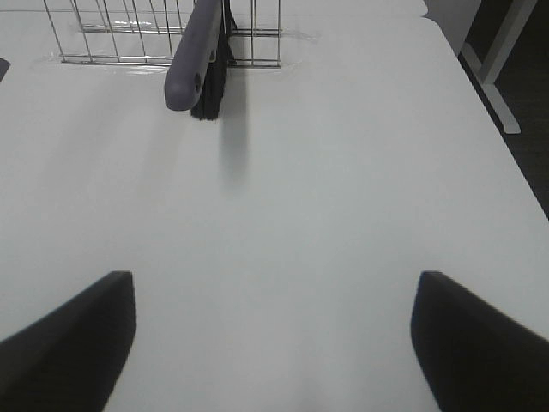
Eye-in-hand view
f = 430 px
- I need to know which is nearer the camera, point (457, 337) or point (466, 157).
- Point (457, 337)
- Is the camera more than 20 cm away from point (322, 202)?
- Yes
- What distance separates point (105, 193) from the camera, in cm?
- 43.7 cm
